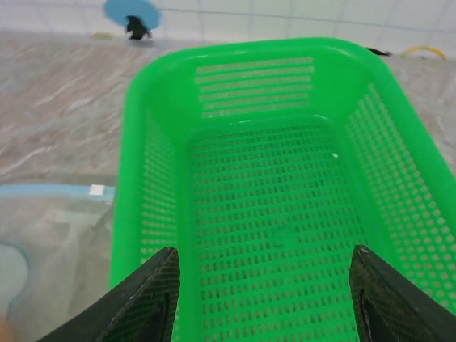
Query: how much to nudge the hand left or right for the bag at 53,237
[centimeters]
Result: left by 21.1 centimetres
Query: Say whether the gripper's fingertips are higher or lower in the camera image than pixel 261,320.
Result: higher
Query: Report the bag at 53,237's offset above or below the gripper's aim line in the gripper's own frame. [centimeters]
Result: down by 14.7 centimetres
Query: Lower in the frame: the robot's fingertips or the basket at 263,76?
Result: the robot's fingertips
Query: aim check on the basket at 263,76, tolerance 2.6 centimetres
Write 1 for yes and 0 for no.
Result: 1
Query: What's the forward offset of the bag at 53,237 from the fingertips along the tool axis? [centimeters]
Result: 17.3 centimetres
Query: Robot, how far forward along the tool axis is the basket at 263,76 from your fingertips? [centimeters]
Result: 29.1 centimetres
